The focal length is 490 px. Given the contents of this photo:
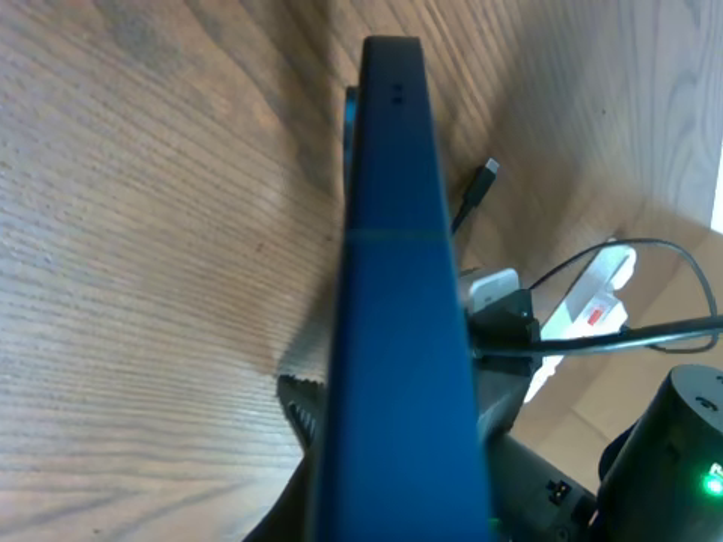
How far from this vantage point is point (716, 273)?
825mm

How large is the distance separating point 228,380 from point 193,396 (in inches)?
0.71

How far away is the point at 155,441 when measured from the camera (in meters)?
0.241

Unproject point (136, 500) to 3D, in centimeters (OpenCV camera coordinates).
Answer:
(-11.6, 11.8, 25.4)

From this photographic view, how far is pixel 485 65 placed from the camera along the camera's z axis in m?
0.250

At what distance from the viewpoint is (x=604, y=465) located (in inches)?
6.97

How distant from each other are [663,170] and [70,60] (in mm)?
575

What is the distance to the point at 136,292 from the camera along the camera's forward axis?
0.626 ft

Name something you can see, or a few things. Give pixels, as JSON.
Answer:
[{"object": "phone", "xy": [399, 303]}]

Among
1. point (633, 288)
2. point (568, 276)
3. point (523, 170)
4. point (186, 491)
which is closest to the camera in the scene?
point (186, 491)

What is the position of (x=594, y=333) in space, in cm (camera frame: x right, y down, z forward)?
(23.8, 6.4, 48.9)

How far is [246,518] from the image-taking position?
1.108ft

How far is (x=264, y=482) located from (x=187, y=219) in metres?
0.213

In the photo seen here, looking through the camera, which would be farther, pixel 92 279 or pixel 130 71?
pixel 92 279

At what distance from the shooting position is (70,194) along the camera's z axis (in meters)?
0.157

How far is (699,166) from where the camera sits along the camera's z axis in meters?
0.615

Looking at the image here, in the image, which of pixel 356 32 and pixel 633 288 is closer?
pixel 356 32

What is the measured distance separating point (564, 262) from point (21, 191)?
1.463 ft
